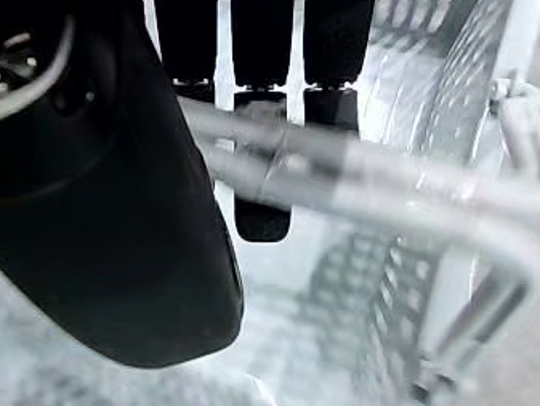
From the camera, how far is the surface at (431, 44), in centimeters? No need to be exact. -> Its depth is about 38 cm.
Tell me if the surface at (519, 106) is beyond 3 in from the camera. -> yep
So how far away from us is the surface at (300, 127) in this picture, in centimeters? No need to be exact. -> 11 cm or so.
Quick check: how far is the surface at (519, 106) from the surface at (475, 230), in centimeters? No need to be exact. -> 6 cm or so.
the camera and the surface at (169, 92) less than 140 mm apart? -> yep
